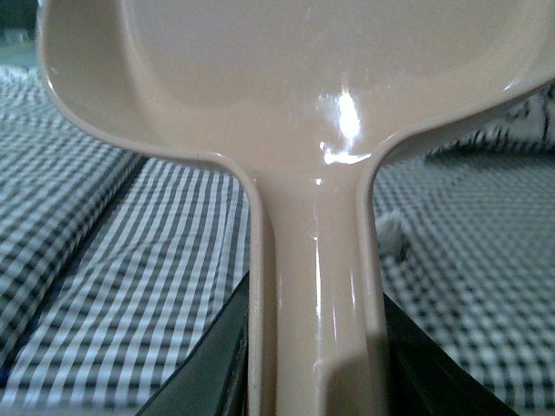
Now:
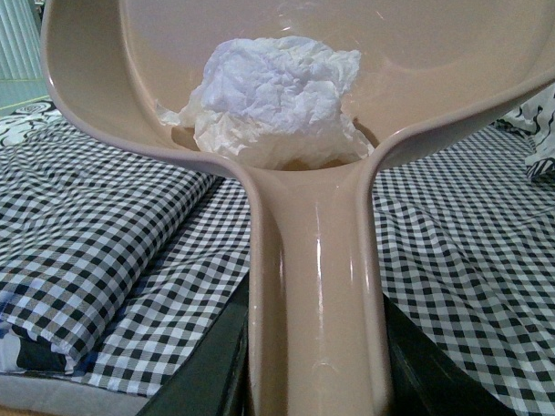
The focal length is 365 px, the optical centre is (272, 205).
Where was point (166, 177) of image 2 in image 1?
[77, 170]
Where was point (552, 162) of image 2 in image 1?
hidden
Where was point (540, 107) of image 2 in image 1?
hidden
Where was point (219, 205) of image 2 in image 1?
[137, 195]
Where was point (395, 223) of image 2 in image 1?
hidden
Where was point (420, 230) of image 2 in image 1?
hidden
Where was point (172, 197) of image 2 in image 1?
[84, 193]
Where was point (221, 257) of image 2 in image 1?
[143, 251]
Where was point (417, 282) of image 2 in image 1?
hidden
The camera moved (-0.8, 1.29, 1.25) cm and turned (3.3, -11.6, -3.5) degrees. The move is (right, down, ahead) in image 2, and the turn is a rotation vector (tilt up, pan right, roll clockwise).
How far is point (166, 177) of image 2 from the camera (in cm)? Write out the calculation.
Match in image 1: (77, 170)
Lens distortion: small
Without the rotation = (77, 170) rotated by (-3.3, 11.6, 3.5) degrees = (166, 184)
Shift in y = 184 - 177 = 7 px, too small to triangulate
Estimated depth ≈ 64.0 cm
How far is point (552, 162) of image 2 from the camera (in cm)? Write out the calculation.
Match in image 1: hidden, so can't triangulate
Estimated depth ≈ 78.1 cm
